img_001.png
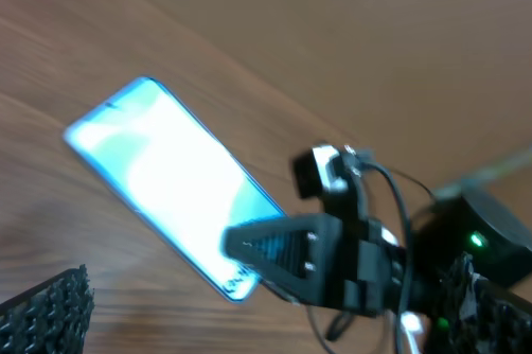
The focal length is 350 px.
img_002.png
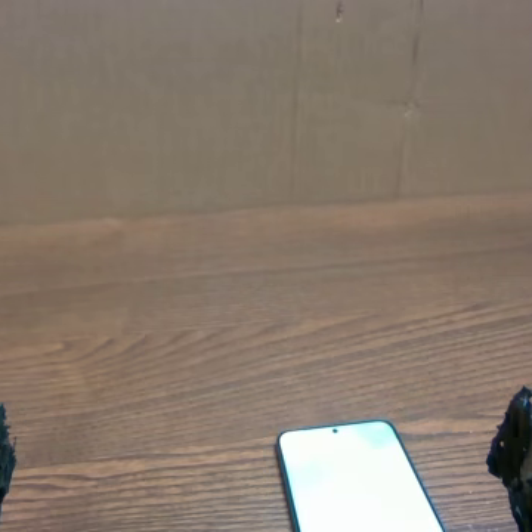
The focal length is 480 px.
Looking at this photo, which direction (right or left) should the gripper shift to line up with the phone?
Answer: right
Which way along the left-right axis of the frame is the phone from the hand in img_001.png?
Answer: left
